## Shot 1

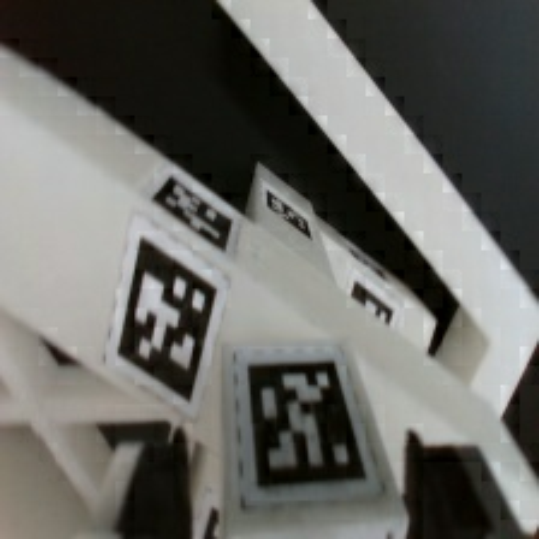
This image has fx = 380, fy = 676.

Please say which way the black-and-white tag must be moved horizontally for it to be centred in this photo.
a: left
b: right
b
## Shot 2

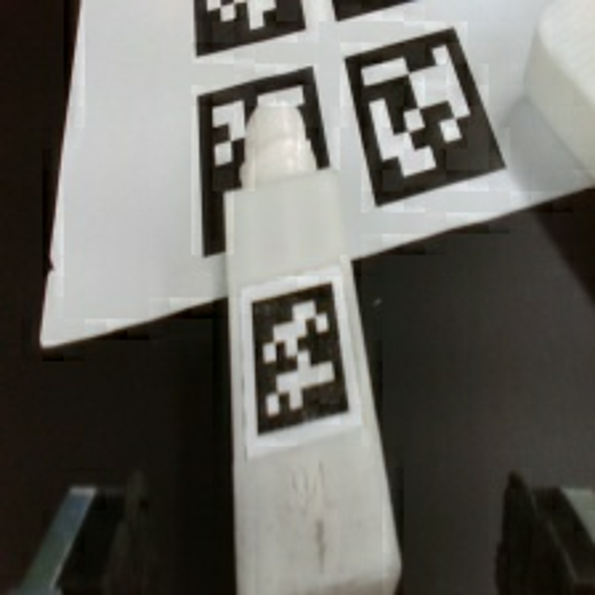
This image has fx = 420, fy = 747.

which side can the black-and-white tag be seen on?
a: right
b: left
a
